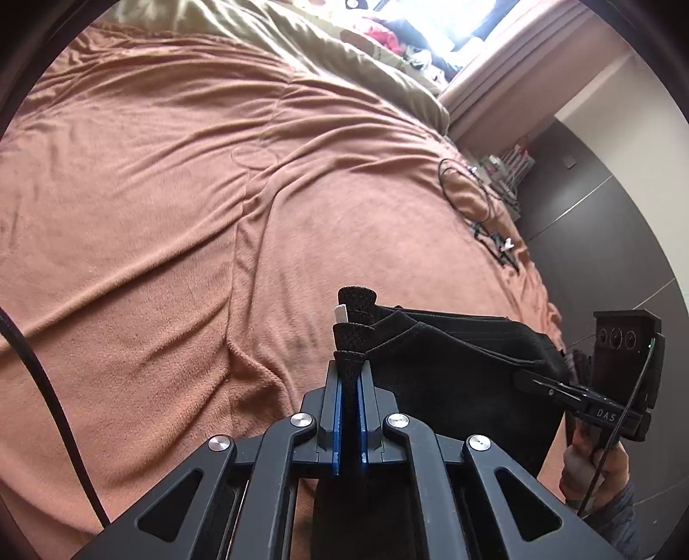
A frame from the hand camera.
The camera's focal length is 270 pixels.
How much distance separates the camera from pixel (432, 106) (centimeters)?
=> 72.8
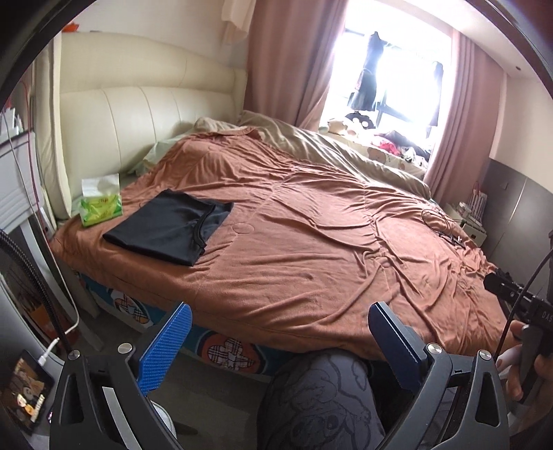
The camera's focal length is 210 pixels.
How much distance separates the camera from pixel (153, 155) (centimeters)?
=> 68.9
